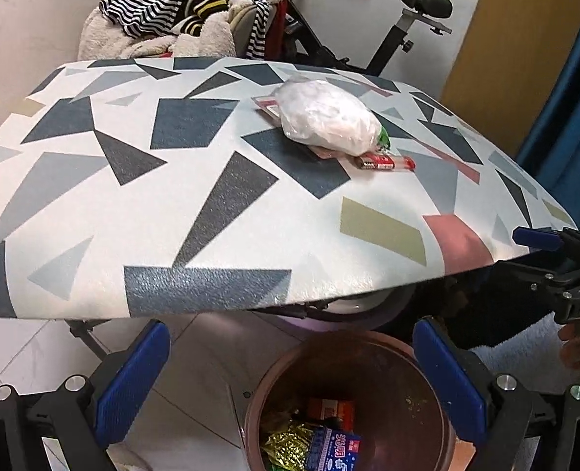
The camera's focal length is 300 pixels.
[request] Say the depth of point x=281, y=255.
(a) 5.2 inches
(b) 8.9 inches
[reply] b
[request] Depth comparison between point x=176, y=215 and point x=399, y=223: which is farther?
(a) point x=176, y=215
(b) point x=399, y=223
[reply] b
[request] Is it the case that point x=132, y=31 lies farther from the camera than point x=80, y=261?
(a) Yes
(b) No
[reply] a
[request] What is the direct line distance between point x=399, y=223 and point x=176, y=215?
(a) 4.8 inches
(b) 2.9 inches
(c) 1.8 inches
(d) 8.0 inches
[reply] d
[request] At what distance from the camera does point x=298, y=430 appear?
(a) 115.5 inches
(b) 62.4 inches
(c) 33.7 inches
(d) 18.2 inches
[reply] d
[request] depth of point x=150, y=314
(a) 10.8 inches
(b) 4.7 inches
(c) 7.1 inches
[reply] c
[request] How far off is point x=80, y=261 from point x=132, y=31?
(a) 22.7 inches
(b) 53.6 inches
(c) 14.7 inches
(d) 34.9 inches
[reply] d
